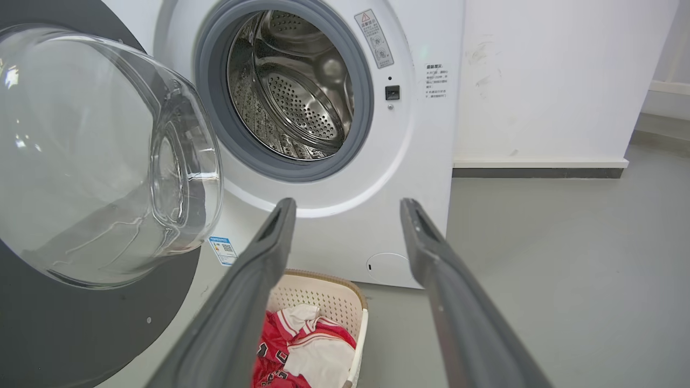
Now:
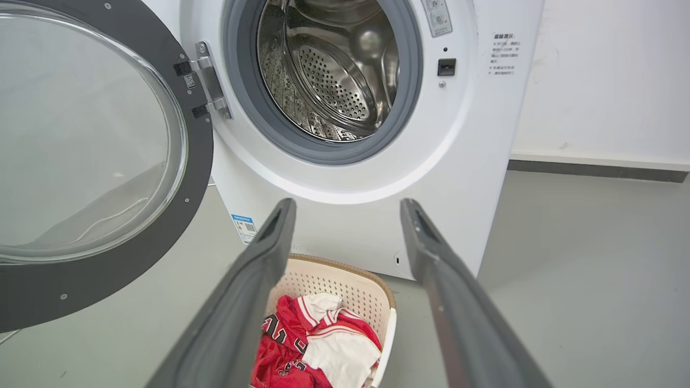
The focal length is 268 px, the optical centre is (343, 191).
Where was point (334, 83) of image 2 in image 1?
[303, 106]
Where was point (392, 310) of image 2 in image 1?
[364, 312]
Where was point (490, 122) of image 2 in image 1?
[433, 137]
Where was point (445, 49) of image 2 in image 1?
[390, 78]
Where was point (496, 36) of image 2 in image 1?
[428, 67]
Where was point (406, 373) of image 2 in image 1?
[384, 372]
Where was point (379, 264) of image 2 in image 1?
[351, 273]
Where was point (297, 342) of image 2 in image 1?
[279, 354]
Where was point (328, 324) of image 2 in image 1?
[307, 333]
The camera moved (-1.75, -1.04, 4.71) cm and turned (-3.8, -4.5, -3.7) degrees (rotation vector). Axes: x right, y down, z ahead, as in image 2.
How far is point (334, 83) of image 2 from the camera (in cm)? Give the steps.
In image 1: (303, 106)
Lens distortion: small
Corrected for the turn = (303, 106) rotated by (3.8, 4.5, 3.7) degrees = (330, 85)
Disparity in x = 330 - 334 = -4 px, too small to triangulate
Depth ≈ 81.2 cm
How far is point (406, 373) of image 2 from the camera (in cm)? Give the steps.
In image 1: (384, 372)
Lens distortion: small
Corrected for the turn = (384, 372) rotated by (3.8, 4.5, 3.7) degrees = (393, 352)
Disparity in y = 352 - 373 = -21 px
Pixels from centre = 352 - 191 = 161 px
Depth = (focal length · move down - pixels from centre · move ahead) / disparity = (268 · (-1.04) - 161 · 4.71) / (-21) = (-278.72 - 758.31) / (-21) = -1037.03 / (-21) = 49.4 cm
